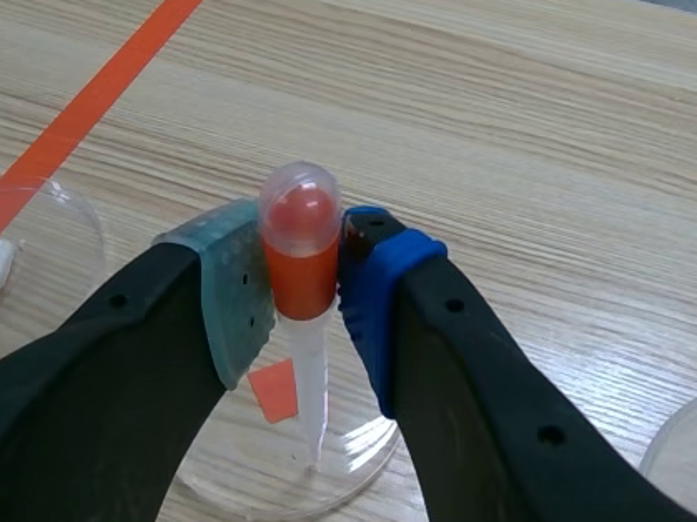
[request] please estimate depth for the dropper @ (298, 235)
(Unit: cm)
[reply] 10.0 cm
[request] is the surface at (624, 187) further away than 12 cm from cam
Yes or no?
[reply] yes
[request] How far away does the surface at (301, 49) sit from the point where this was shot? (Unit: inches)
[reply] 13.5 in
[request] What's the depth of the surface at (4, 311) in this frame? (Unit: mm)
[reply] 255 mm
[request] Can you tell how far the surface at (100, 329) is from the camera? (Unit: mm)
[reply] 77 mm
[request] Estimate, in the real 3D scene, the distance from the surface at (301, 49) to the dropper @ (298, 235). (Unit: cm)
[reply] 26.6 cm
